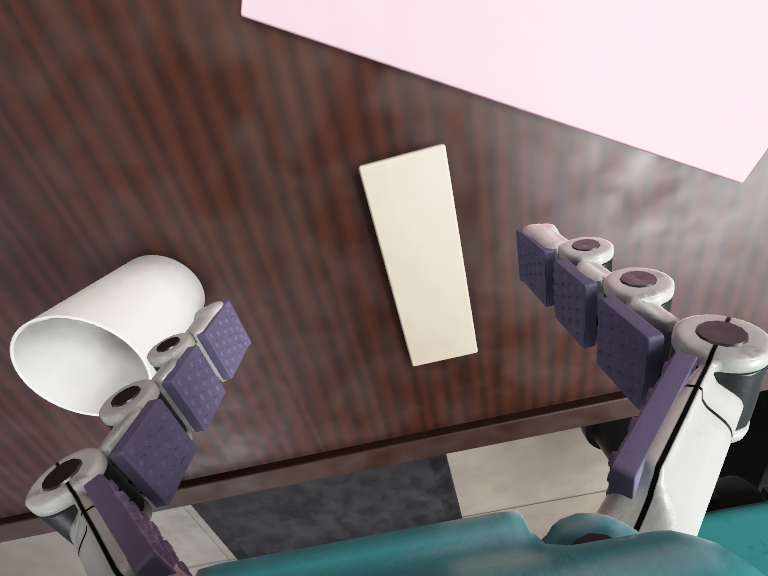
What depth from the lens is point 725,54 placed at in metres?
0.228

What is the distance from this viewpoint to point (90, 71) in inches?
8.72

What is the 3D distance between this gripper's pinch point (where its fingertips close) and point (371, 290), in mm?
151

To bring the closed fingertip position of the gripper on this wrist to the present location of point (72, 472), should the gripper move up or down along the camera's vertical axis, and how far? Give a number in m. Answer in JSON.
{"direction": "down", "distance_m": 0.041}

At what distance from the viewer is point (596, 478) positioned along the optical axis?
1.676 meters

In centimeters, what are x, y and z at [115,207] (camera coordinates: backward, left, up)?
(-26.1, 19.2, 5.7)

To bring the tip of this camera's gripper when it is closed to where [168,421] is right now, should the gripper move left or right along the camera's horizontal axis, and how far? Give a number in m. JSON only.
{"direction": "left", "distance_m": 0.057}

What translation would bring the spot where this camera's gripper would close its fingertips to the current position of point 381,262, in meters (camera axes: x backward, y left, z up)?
(-0.140, -0.002, 0.020)

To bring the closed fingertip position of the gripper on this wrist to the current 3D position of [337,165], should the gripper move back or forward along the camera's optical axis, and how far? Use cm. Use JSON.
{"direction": "forward", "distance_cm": 10.4}

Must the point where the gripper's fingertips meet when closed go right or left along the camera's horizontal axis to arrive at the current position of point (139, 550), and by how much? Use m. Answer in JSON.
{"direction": "left", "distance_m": 0.039}

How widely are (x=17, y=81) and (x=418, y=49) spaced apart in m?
0.245

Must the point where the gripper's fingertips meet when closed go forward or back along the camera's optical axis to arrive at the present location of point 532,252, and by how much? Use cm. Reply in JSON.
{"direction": "back", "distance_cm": 2.1}

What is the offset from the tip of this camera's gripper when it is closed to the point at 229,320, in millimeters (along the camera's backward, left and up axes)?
(6, 57, -13)

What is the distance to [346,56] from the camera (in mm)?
223

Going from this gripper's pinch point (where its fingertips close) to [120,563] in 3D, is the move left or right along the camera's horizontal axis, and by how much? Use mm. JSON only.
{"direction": "left", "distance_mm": 41}

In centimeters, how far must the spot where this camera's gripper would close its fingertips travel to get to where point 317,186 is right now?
13.8

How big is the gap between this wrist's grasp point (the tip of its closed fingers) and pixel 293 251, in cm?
15.1

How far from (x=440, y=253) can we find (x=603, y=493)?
6.657 ft

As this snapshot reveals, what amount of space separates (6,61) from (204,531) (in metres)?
2.105

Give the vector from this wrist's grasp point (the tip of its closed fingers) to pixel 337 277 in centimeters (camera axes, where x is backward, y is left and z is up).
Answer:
(-14.4, 3.4, 0.9)
